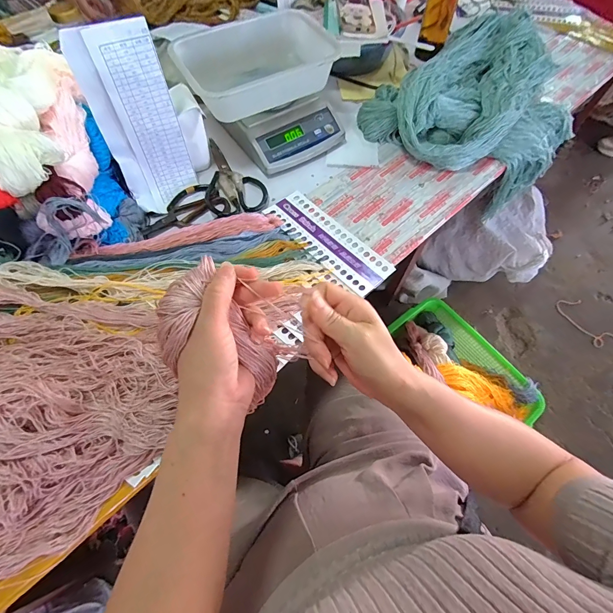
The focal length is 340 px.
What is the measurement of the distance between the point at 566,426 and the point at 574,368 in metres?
0.21

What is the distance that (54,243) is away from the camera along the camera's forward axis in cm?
50.9

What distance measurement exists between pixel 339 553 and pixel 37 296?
48.9 cm

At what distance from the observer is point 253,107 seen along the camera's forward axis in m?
0.62

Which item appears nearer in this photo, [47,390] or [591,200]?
[47,390]

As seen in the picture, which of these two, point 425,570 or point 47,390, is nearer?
point 425,570

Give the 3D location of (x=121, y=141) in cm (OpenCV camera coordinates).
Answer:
(-30.4, -27.1, 56.5)

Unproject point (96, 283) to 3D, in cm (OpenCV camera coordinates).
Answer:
(-29.4, -3.3, 48.0)

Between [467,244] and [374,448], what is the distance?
75.0 centimetres

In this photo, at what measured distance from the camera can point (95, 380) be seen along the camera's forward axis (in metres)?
0.43

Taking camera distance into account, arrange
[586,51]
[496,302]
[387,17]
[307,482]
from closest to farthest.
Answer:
1. [307,482]
2. [387,17]
3. [586,51]
4. [496,302]

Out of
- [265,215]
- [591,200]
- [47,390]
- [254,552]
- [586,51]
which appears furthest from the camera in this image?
[591,200]

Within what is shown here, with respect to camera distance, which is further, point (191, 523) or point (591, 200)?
point (591, 200)

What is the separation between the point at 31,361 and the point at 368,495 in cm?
44.8

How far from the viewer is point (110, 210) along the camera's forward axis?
1.826 feet

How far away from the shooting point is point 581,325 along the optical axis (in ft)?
4.06

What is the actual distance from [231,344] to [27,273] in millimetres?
375

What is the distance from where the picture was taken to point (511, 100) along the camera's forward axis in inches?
25.75

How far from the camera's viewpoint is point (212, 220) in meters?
0.59

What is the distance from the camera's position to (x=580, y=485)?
0.30 m

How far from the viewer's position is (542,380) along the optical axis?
115.4 centimetres

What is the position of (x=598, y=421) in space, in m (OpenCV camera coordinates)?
(0.930, 0.366, 1.095)

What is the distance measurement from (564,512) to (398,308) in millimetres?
930
